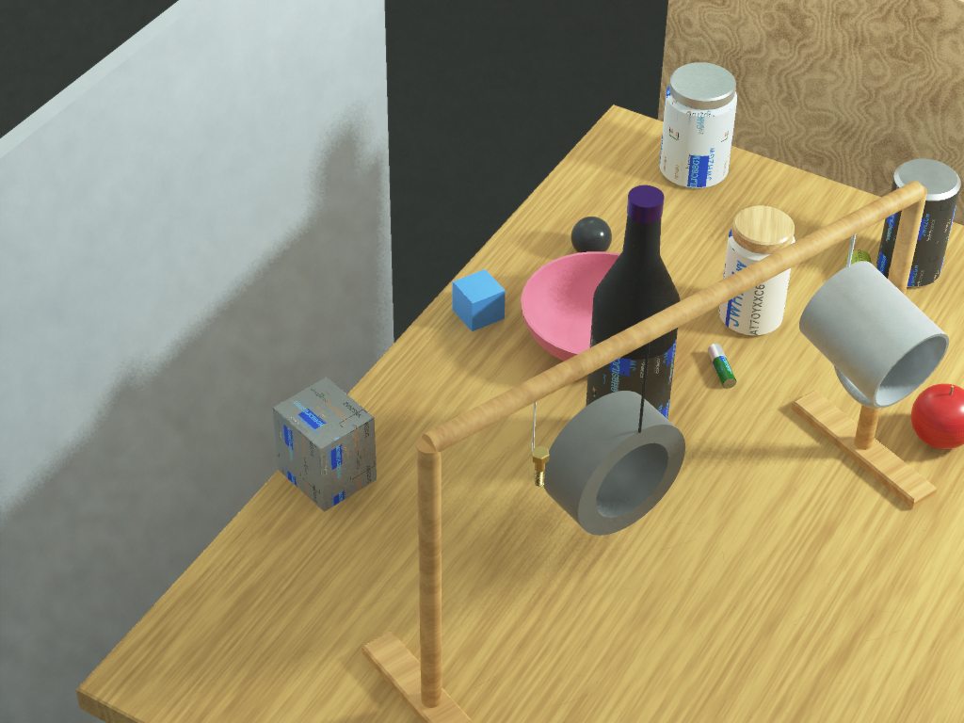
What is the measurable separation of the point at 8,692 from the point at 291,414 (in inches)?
24.57

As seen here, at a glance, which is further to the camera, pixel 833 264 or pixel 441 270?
pixel 441 270

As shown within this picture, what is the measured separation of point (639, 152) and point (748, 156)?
0.397 feet

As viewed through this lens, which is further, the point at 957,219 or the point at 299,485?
the point at 957,219

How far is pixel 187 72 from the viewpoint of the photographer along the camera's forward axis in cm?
198.7

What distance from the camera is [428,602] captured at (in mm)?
1476

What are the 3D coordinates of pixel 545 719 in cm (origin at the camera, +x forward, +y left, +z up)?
(157.6, -5.2, -29.4)

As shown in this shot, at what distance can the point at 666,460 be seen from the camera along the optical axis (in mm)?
1590

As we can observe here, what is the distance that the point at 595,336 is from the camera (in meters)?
1.685

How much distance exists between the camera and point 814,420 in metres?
1.817

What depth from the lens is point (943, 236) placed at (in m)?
1.931

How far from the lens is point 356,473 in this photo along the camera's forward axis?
68.52 inches

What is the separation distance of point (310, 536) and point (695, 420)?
1.271ft

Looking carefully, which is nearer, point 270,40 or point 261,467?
point 270,40

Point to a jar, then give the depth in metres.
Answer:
(747, 249), 1.843 metres

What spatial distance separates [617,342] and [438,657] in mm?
298

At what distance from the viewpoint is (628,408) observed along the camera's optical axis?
5.104 feet

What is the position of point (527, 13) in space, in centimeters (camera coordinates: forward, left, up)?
(365.7, -8.7, 66.3)
